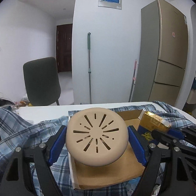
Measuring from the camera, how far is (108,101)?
1506 millimetres

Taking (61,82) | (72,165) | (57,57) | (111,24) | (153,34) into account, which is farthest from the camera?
(57,57)

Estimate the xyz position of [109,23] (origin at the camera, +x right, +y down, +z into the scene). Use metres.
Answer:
(0.157, -1.003, 0.938)

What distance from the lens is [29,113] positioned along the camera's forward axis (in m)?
0.298

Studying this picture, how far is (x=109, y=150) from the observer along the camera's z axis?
0.086 m

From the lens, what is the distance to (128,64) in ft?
4.070

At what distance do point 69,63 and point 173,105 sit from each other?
147.56 inches

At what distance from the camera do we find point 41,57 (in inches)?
89.72

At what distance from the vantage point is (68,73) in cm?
378.7

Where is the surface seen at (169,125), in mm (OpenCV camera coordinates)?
(123, 45, 119)

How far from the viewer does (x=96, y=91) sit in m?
1.405

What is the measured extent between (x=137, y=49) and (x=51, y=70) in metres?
1.147

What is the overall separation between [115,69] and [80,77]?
1.708 ft

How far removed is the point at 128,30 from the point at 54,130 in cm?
139.5

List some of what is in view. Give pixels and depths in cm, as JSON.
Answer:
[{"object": "white bench", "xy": [44, 110], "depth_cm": 32.4}, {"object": "beige slotted cushion", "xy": [96, 137], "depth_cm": 10.0}, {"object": "cardboard tray", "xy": [109, 177], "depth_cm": 13.3}, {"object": "plaid cloth", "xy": [22, 135], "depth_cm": 13.9}]

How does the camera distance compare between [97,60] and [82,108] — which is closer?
[82,108]

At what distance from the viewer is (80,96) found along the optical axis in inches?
56.69

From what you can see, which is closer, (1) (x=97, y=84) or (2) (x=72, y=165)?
(2) (x=72, y=165)
